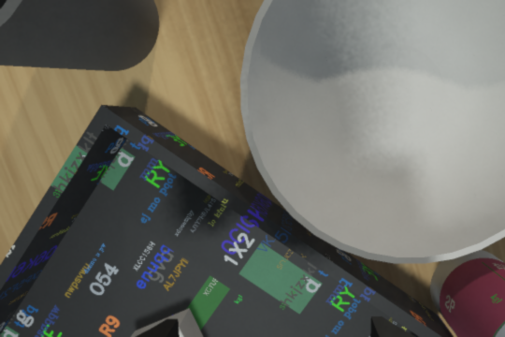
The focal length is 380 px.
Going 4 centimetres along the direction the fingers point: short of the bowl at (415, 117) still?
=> Yep
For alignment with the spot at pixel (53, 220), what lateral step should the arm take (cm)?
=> 11.3 centimetres to the left to line up with the spot at pixel (53, 220).
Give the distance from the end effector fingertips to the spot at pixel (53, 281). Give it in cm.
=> Estimated at 15.2 centimetres.
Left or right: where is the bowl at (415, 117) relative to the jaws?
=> Right.
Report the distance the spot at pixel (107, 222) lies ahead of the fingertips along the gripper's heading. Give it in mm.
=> 76 millimetres forward.
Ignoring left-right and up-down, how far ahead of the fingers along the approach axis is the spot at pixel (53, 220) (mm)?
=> 51 millimetres from the fingertips.
